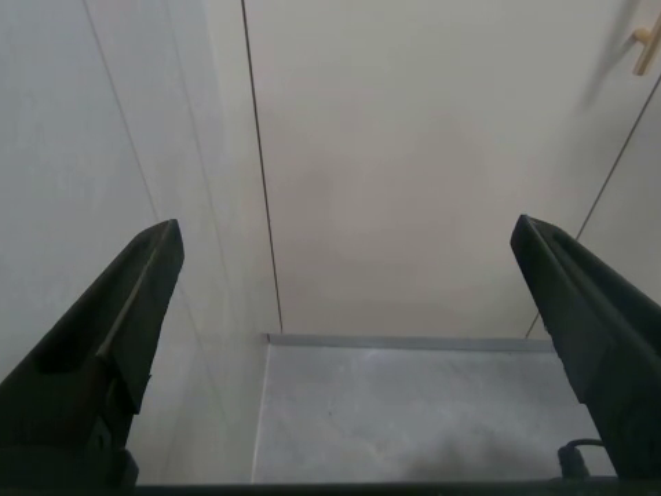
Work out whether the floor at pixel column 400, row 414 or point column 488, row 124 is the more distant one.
floor at pixel column 400, row 414
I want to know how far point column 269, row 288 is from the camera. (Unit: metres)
0.710
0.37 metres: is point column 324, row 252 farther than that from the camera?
yep
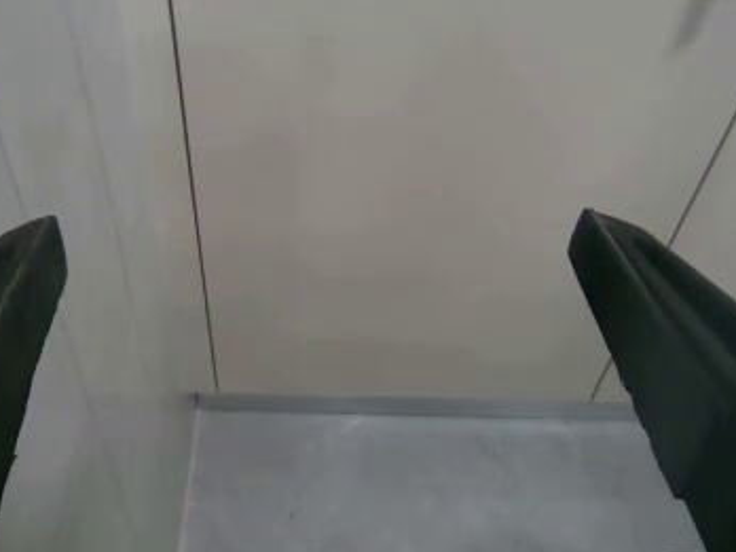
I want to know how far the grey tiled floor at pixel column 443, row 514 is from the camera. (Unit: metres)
0.772
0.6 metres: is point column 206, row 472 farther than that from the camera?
yep
